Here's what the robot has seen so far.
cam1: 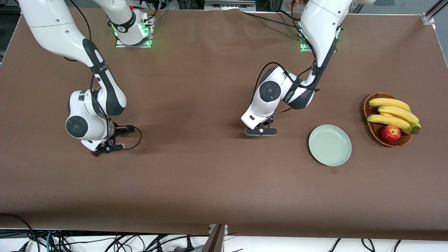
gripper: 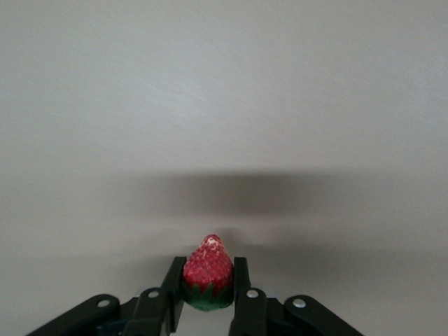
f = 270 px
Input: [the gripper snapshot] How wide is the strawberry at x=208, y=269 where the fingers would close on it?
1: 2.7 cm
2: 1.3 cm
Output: 1
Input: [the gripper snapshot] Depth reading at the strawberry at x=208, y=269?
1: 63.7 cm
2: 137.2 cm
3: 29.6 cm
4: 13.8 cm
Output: 4
